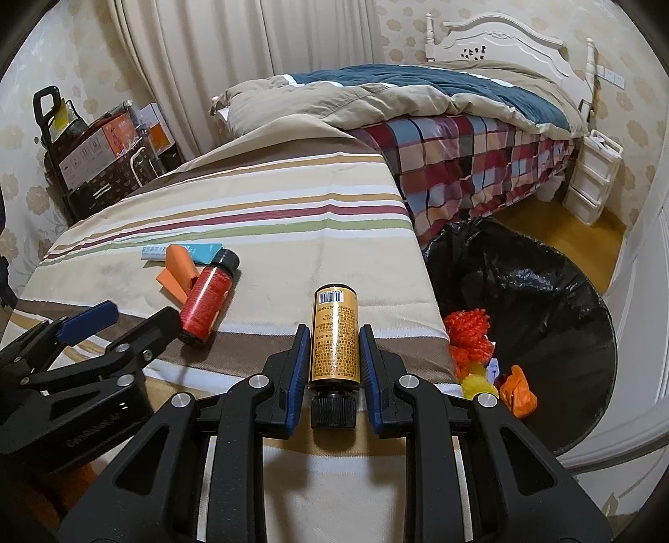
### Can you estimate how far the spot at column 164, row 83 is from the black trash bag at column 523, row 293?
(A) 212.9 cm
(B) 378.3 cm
A

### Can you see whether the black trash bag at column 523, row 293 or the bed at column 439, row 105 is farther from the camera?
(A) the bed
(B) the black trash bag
A

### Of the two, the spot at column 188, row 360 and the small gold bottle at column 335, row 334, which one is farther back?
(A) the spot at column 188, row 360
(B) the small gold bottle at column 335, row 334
A

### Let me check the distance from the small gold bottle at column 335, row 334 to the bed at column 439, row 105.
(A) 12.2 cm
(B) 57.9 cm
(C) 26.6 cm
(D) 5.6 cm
B

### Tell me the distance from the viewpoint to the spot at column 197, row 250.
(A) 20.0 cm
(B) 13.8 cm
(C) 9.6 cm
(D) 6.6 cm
A

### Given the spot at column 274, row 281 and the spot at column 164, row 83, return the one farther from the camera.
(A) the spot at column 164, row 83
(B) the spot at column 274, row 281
A

